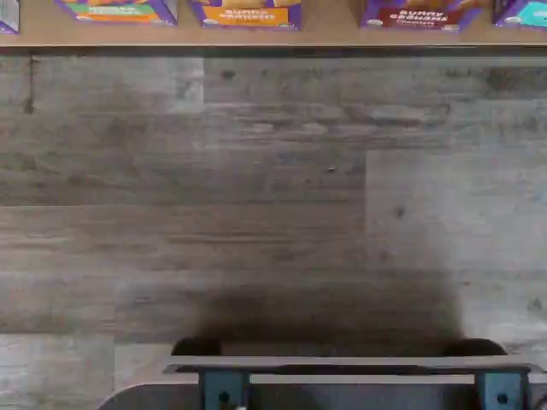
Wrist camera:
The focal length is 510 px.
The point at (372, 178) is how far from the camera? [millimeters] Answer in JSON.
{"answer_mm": 787}
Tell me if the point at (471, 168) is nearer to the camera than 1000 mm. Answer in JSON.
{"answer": true}
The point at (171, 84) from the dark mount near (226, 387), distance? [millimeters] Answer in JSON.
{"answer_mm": 490}
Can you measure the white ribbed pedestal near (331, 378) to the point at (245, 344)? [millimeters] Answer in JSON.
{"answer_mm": null}
